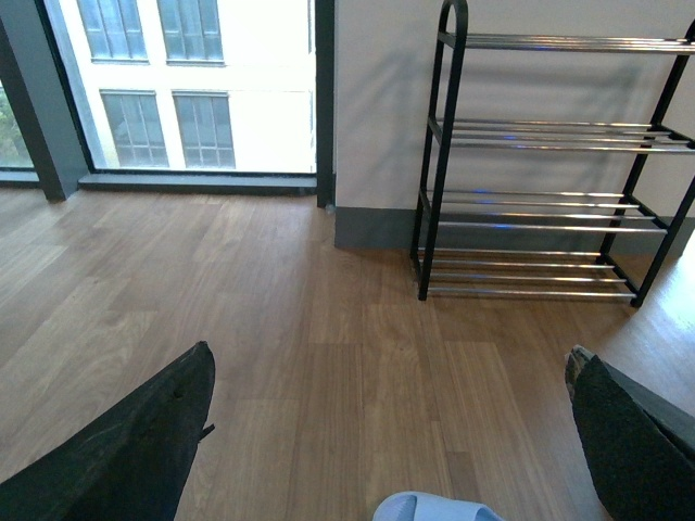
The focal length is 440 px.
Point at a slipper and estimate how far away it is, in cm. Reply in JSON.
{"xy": [404, 505], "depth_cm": 54.1}
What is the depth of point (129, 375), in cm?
75.8
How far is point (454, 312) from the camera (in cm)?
91.3
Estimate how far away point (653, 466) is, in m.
0.073
